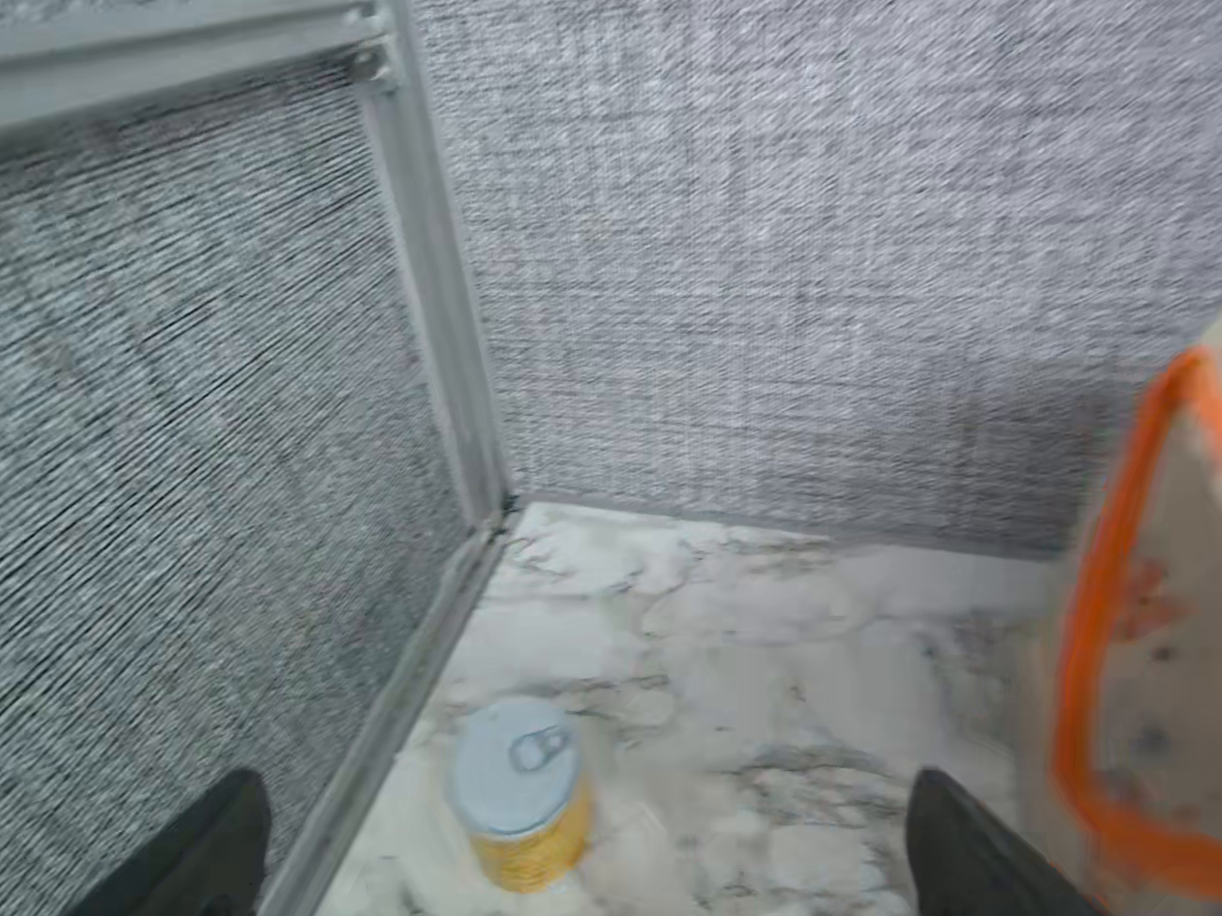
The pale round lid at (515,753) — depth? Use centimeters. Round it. Around 35 cm
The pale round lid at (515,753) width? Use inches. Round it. Around 3 in
